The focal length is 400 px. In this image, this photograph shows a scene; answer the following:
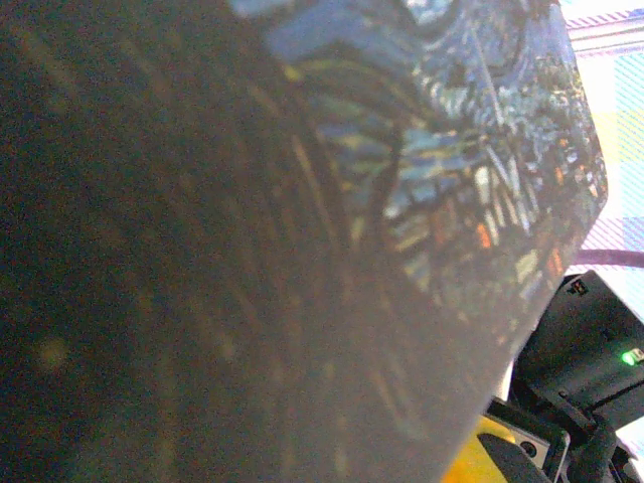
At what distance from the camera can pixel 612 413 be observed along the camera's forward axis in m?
0.201

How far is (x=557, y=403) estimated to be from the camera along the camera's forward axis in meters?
0.200

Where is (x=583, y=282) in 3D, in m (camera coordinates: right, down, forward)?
(0.141, 0.021, 0.206)

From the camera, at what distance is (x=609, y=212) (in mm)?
643

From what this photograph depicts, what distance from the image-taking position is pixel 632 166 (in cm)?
63.7

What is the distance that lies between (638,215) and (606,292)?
0.577m

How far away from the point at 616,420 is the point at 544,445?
0.286 ft

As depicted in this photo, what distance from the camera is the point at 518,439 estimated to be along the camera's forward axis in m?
0.154

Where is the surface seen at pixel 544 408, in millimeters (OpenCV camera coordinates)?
(121, 88, 207)

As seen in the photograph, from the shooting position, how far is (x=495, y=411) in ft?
0.537

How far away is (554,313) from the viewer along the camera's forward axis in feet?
0.687

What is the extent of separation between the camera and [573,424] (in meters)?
0.207

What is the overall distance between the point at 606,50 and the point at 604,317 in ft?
2.171

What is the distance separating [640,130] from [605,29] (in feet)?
0.562

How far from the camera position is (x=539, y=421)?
15.7 centimetres

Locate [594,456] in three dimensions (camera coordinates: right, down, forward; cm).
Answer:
(14.7, 11.3, 20.7)
